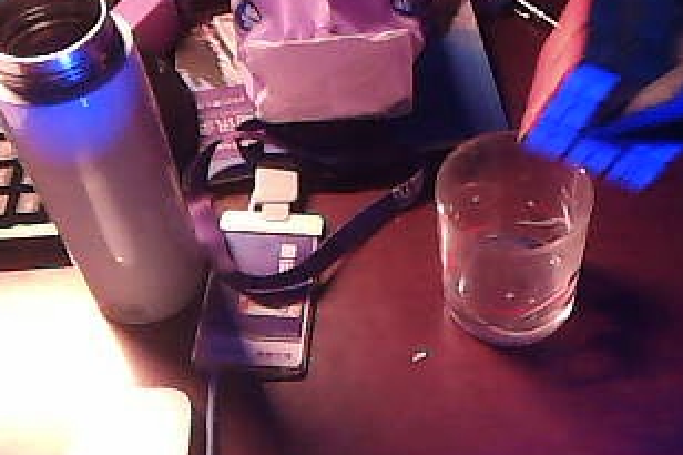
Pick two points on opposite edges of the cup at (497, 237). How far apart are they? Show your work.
Actual size ≈ 7.2 cm
Edges: (439, 227), (581, 253)
Size in pixels = √((581 - 439)² + (253 - 227)²) = 144 px
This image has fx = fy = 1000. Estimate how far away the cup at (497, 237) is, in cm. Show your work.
Distance from the camera = focal length × actual size / size in pixels = 1000 × 7.2 / 144 = 50.0 cm
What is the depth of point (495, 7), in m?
0.727
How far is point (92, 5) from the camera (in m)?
0.444
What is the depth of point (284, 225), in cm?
59.8
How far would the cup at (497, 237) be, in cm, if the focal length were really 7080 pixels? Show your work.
Distance from the camera = focal length × actual size / size in pixels = 7080 × 7.2 / 144 = 354.0 cm
